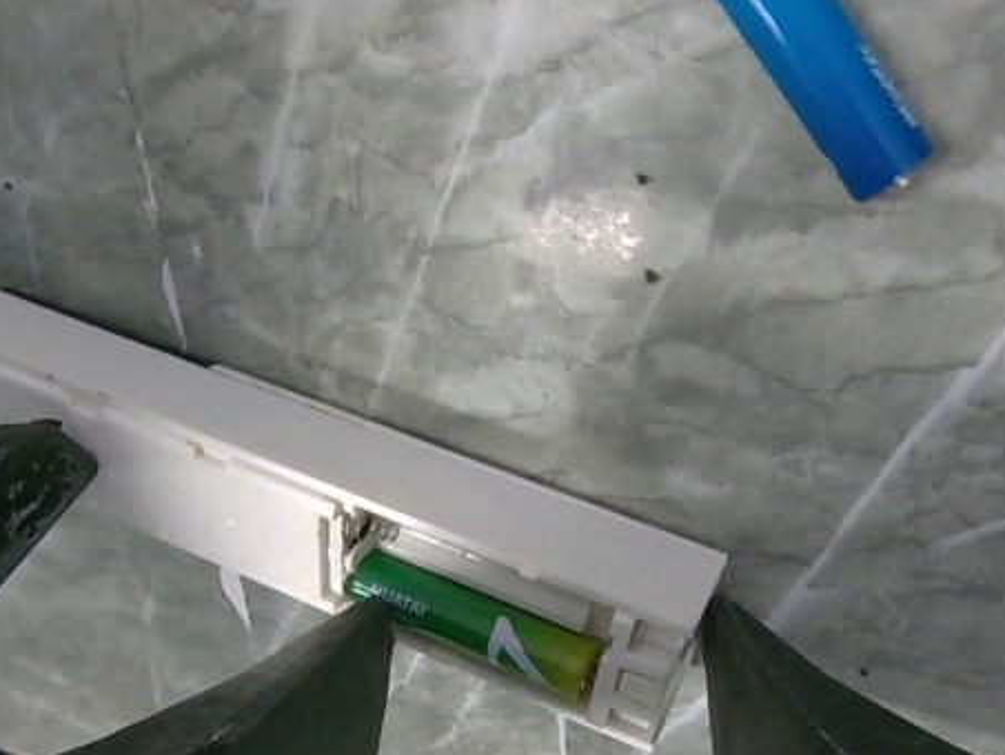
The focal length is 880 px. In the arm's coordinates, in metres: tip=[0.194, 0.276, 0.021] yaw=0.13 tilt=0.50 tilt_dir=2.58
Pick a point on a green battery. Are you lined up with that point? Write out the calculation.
Green battery: pixel (493, 629)
Spot straight below the gripper: (543, 616)
Offset right in the image ≈ -0.003 m
Offset up in the image ≈ 0.005 m
Image right, in the arm's axes = (cos(yaw), sin(yaw)) = (cos(0.13), sin(0.13)) = (0.992, 0.130)
Image up, in the arm's axes = (-sin(yaw), cos(yaw)) = (-0.130, 0.992)
Move = offset right × image right + offset up × image up = -0.003 × (0.992, 0.130) + 0.005 × (-0.130, 0.992) = (-0.004, 0.005) m
Goal = tip + move = (0.194, 0.276) + (-0.004, 0.005) = (0.190, 0.281) m
Distance to move = √((-0.004)² + 0.005²) = 0.006 m
Lined up (within 0.02 m)? 0.006 < 0.02, so yes
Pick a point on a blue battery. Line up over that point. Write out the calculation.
Blue battery: pixel (793, 23)
Spot straight below the gripper: (543, 616)
Offset right in the image ≈ 0.031 m
Offset up in the image ≈ 0.090 m
Image right, in the arm's axes = (cos(yaw), sin(yaw)) = (cos(0.13), sin(0.13)) = (0.992, 0.130)
Image up, in the arm's axes = (-sin(yaw), cos(yaw)) = (-0.130, 0.992)
Move = offset right × image right + offset up × image up = 0.031 × (0.992, 0.130) + 0.090 × (-0.130, 0.992) = (0.019, 0.093) m
Goal = tip + move = (0.194, 0.276) + (0.019, 0.093) = (0.213, 0.369) m
Distance to move = √(0.019² + 0.093²) = 0.095 m
Lined up before moving (within 0.02 m)? 0.095 ≥ 0.02, so no
